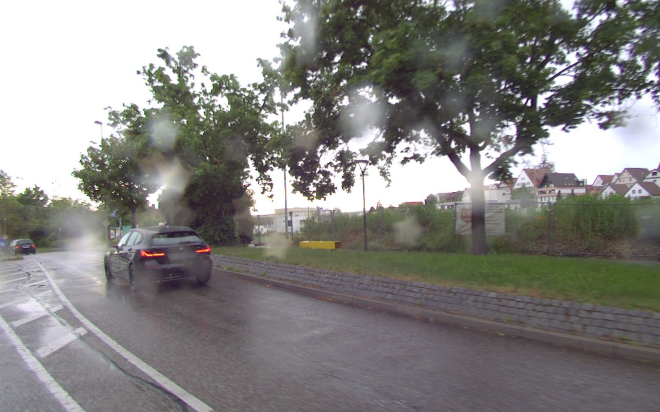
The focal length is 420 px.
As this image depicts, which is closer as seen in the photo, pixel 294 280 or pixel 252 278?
pixel 294 280

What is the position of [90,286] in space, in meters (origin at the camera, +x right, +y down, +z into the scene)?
(-6.16, 2.01, 10.53)

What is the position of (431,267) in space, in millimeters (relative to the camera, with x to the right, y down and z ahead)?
(2028, 1198, 8354)

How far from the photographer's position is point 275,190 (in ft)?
50.7

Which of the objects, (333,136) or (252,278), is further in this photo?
(333,136)

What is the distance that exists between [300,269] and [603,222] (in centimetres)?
1327

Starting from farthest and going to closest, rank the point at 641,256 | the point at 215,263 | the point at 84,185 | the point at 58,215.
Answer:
the point at 58,215 > the point at 84,185 > the point at 641,256 > the point at 215,263

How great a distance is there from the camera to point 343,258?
11204 millimetres

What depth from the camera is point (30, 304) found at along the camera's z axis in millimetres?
8038

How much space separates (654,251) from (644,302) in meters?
12.5

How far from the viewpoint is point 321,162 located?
1121 cm

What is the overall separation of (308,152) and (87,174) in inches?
837

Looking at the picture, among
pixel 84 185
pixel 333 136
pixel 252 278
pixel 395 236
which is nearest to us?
pixel 252 278

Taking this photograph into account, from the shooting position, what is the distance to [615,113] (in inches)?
299

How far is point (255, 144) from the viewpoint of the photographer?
15.4 m

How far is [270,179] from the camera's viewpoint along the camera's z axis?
1552 centimetres

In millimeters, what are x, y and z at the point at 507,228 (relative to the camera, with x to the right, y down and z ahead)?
(6913, 871, 16373)

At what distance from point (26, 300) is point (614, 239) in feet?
61.7

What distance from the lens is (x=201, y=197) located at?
15.5 meters

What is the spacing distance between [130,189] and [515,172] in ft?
86.4

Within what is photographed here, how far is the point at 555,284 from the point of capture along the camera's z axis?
6323mm

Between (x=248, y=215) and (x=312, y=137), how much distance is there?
30.8 feet

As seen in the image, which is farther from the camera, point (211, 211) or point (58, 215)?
point (58, 215)
